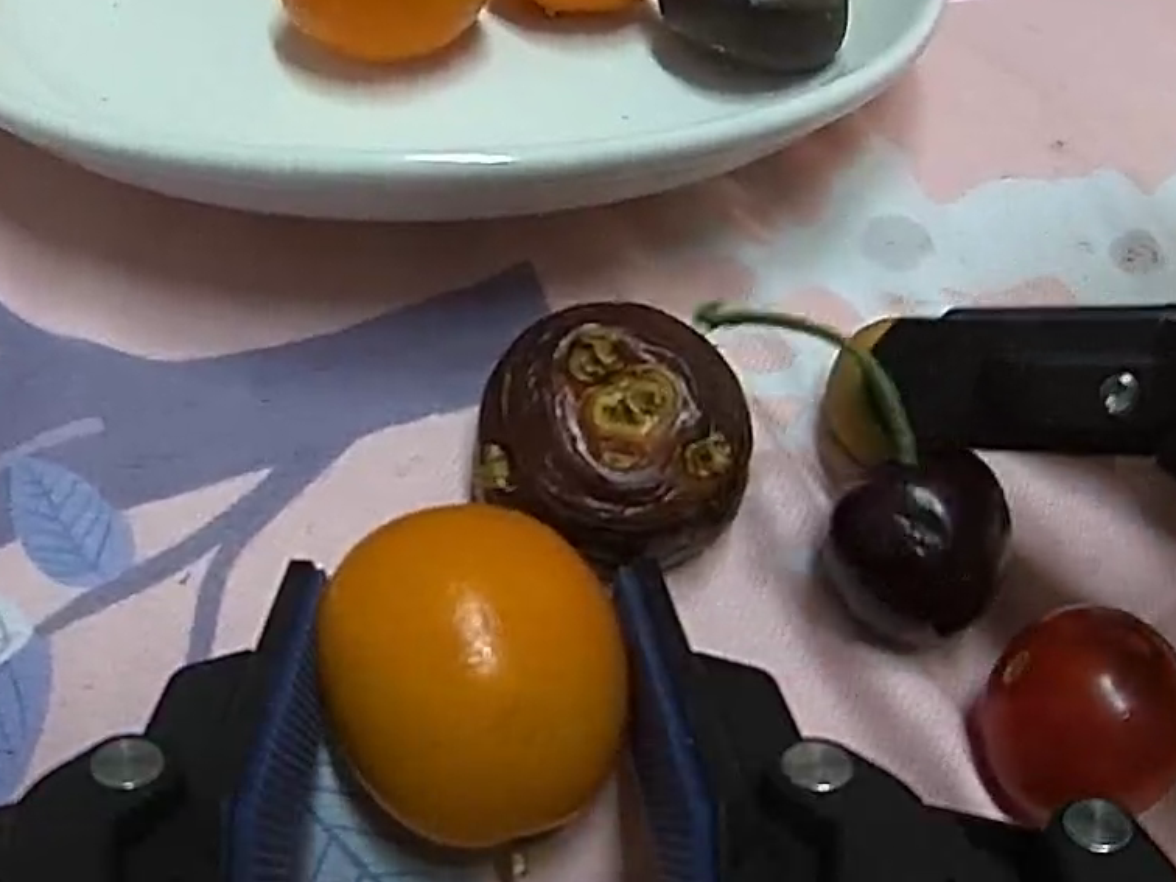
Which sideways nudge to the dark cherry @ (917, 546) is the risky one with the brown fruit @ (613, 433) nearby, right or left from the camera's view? Left
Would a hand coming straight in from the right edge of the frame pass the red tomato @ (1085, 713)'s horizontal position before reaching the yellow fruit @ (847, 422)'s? Yes
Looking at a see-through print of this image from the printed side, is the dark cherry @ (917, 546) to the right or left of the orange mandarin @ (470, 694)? Right
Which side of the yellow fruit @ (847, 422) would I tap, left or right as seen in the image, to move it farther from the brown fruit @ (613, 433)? Left
